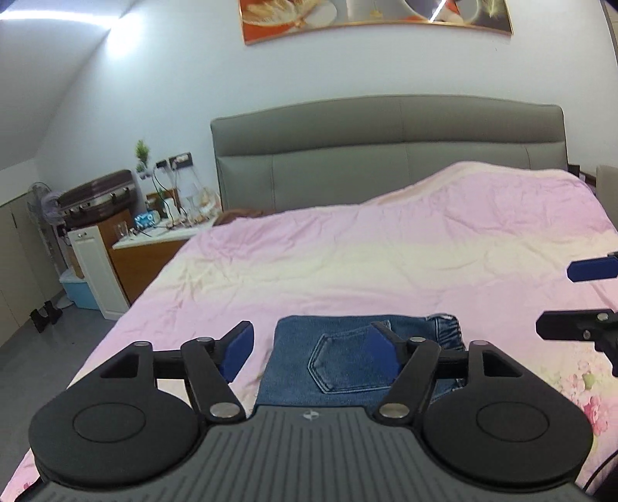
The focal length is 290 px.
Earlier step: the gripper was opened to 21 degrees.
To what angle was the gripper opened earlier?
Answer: The gripper was opened to 21 degrees.
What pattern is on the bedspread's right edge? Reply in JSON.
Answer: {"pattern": "floral"}
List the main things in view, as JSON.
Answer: ["bed", "grey headboard", "bedspread", "jeans", "black gripper", "nightstand", "blue bin", "wall picture", "cabinet"]
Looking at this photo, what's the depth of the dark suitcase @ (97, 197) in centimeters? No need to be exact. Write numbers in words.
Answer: One hundred thirty-eight centimetres
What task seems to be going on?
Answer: The gripper seems to be handling or folding a pair of jeans on a bed.
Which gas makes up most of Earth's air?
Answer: Nitrogen
